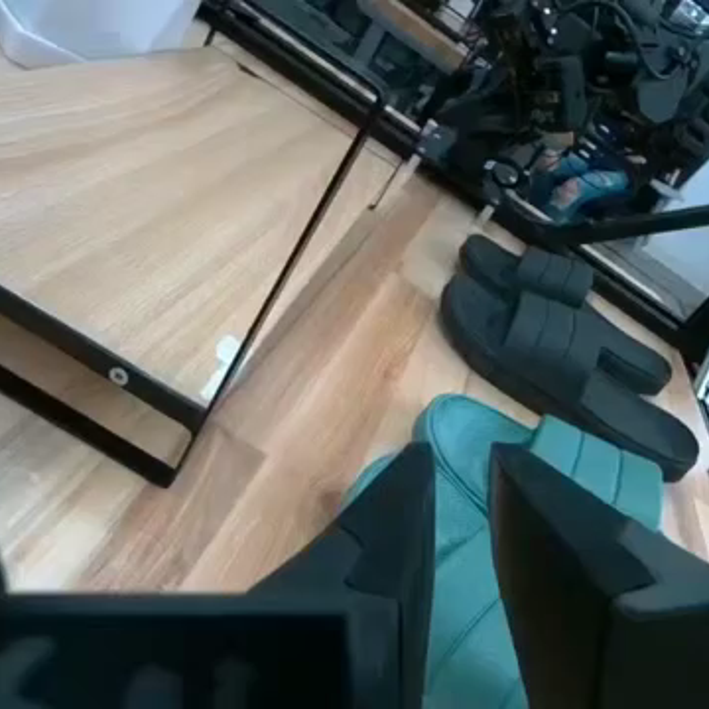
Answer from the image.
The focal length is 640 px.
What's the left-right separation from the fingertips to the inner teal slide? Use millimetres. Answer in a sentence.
It's 13 millimeters to the right.

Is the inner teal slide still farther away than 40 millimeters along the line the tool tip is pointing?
Yes.

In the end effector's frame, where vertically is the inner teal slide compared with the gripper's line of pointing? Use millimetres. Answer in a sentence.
I'd say 133 millimeters down.

